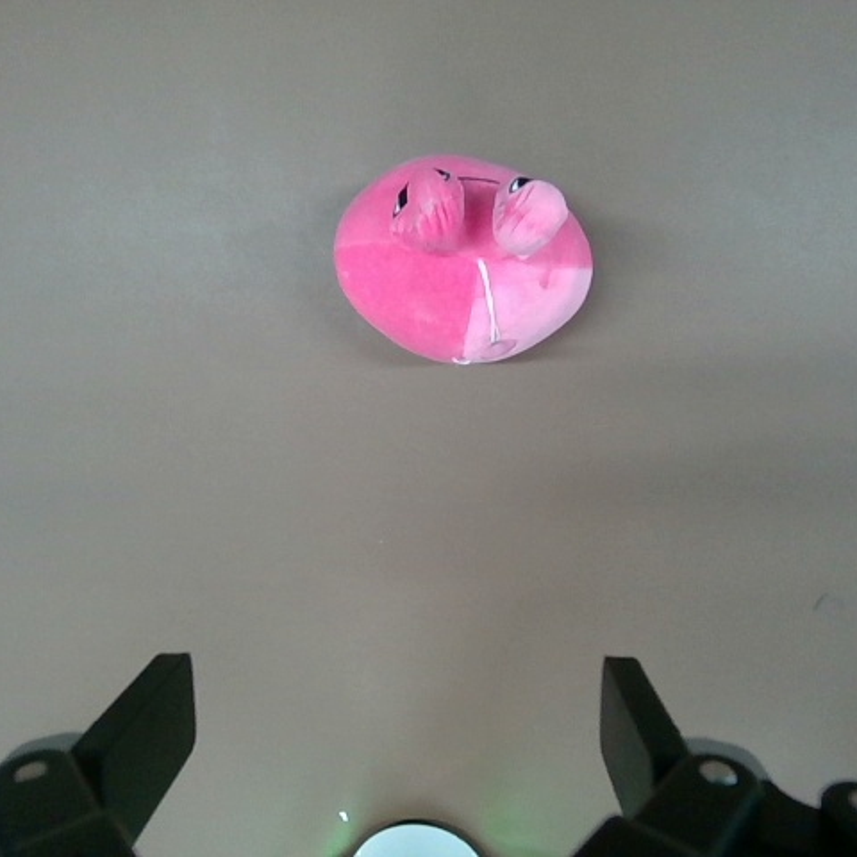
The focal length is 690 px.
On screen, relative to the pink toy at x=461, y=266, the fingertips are lower.
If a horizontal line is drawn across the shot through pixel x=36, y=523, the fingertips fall below it.
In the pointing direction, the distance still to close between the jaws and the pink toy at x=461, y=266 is 30.4 cm.
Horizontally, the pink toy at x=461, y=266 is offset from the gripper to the right.
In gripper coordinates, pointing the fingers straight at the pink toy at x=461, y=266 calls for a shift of 2.3 cm to the right and 14.7 cm up.
